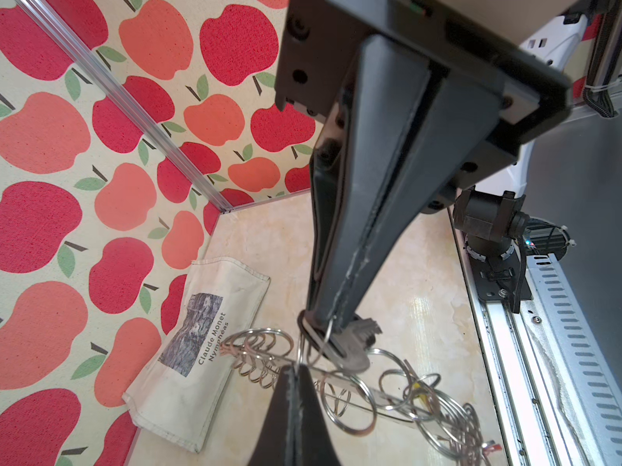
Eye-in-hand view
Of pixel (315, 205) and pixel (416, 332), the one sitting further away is pixel (416, 332).
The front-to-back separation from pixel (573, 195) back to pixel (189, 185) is 0.384 meters.
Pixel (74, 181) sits 0.577 meters from the camera.
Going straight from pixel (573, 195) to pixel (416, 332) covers 0.360 meters.
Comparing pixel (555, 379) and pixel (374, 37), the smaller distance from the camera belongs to pixel (374, 37).
